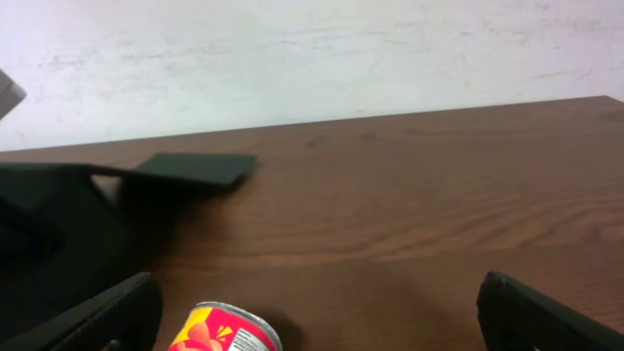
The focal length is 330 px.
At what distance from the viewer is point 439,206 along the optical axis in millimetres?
377

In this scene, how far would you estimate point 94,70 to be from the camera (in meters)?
0.56

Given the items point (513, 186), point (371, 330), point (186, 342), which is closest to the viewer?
point (186, 342)

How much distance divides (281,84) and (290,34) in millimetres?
84

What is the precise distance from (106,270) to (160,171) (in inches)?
9.87

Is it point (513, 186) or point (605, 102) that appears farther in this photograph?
point (605, 102)

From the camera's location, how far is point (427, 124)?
56.4 cm

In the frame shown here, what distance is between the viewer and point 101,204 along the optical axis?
0.28 m

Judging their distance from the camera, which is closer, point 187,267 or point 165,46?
point 187,267

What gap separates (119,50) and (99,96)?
3.83 inches

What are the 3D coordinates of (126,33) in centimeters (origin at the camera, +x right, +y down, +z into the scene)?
(-30.0, -23.0, 53.5)

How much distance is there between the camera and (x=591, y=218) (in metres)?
0.34

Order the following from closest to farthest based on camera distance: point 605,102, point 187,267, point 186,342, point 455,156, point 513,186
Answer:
point 186,342 < point 187,267 < point 513,186 < point 455,156 < point 605,102

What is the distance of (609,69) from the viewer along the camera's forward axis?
588 millimetres

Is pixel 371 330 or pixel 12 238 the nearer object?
pixel 12 238

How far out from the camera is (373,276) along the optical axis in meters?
0.30

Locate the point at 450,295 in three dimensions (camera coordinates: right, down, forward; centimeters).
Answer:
(11.7, 10.1, 27.6)

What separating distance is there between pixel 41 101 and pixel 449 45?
28.47 inches

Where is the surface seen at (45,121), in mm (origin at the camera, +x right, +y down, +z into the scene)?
(-490, -100, 610)

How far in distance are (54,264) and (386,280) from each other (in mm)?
256

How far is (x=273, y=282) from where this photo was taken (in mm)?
304

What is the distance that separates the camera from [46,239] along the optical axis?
0.751ft

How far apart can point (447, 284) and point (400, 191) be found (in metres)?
0.14
